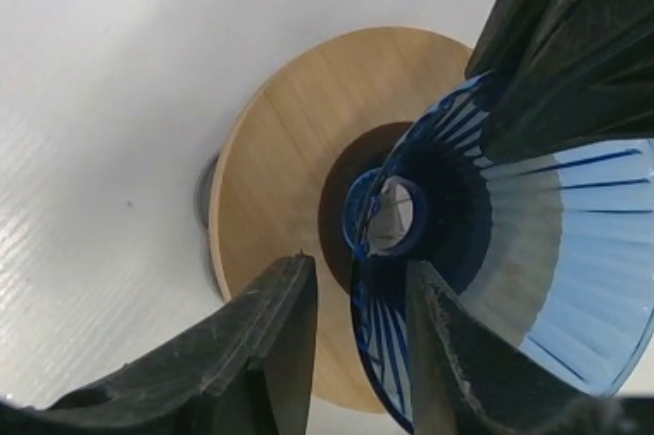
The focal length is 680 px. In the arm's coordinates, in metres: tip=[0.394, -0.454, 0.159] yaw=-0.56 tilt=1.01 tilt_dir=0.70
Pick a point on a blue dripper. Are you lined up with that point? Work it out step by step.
Blue dripper: pixel (578, 240)
Going straight down, the gripper lands at: (222, 246)
Error right in the picture ≈ 0.071 m
Error up in the picture ≈ 0.005 m
Picture right, in the arm's axes = (cos(yaw), sin(yaw)) = (cos(-0.56), sin(-0.56)) = (0.847, -0.531)
Picture up, in the arm's axes = (-sin(yaw), cos(yaw)) = (0.531, 0.847)
Move = error right × picture right + error up × picture up = 0.071 × (0.847, -0.531) + 0.005 × (0.531, 0.847) = (0.063, -0.033) m
Goal = tip + move = (0.394, -0.454) + (0.063, -0.033) = (0.457, -0.487) m
Length of the move = √(0.063² + (-0.033)²) = 0.071 m
Lined up (within 0.02 m)? 0.071 ≥ 0.02, so no
